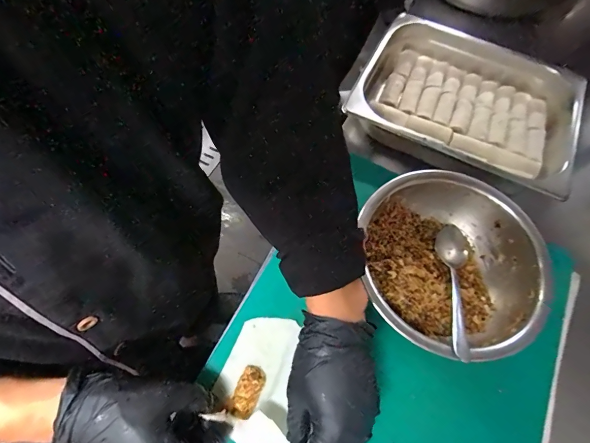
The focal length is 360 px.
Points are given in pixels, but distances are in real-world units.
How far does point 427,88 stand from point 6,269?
1.967 ft

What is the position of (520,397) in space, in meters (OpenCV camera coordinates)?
(0.257, 0.201, 0.407)

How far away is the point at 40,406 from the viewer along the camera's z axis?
27.0cm

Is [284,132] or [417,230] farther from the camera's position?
[417,230]

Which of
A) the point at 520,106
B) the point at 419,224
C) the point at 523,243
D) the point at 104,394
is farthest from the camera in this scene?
the point at 520,106

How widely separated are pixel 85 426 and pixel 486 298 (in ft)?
1.41

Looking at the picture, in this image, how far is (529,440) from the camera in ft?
1.27

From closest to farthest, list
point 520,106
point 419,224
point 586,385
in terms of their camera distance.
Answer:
point 419,224, point 586,385, point 520,106

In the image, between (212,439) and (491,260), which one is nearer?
(212,439)

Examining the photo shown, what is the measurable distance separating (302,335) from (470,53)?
1.935ft

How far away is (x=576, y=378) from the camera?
529 mm

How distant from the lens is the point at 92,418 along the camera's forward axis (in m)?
0.28

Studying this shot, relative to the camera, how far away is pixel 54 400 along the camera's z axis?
0.28m

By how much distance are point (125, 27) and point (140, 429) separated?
1.134 feet

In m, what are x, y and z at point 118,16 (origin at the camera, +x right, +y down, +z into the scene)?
(-0.158, -0.183, 0.319)

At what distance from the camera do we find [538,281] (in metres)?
0.38

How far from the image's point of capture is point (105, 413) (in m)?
0.28

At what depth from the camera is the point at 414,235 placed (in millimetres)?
448

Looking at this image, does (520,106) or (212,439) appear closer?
(212,439)

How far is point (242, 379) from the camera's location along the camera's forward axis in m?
0.37

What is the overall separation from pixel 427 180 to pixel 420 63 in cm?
29.2

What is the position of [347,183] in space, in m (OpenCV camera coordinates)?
(0.050, -0.037, 0.340)

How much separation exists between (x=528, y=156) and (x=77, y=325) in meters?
0.63
